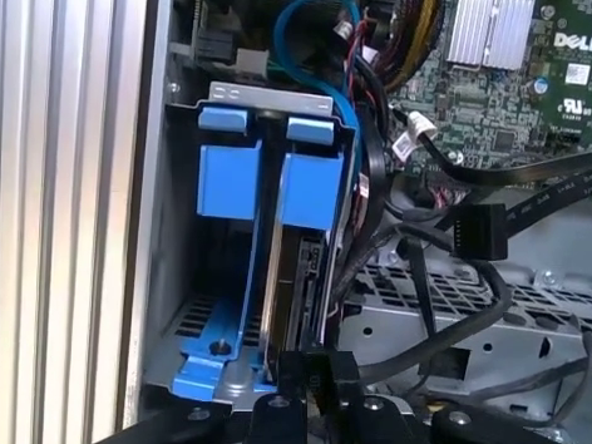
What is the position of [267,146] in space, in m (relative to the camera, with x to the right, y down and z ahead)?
(-0.011, -0.029, 0.188)

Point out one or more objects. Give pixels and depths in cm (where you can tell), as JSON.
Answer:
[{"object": "black plug", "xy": [481, 230], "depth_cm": 12.4}, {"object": "disk", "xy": [295, 272], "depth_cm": 19.2}, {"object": "blue wire", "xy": [281, 33]}]

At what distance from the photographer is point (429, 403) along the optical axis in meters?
0.239

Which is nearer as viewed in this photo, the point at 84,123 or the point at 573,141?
the point at 573,141

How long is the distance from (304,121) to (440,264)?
0.643 feet

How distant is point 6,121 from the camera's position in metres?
0.324

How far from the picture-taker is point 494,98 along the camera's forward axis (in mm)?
306

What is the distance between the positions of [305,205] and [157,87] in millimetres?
65

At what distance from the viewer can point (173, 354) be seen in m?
0.219

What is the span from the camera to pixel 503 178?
0.631 ft

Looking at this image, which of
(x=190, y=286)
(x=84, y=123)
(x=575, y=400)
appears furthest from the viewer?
(x=84, y=123)

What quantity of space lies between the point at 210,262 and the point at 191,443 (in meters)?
0.225

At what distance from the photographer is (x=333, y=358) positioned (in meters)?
0.144

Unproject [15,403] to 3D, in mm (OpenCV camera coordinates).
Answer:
(-210, 136, 361)

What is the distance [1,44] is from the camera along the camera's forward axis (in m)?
0.315

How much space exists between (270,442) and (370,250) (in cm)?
14.1

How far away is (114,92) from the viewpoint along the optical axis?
0.323 meters

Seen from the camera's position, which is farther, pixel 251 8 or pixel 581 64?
pixel 581 64
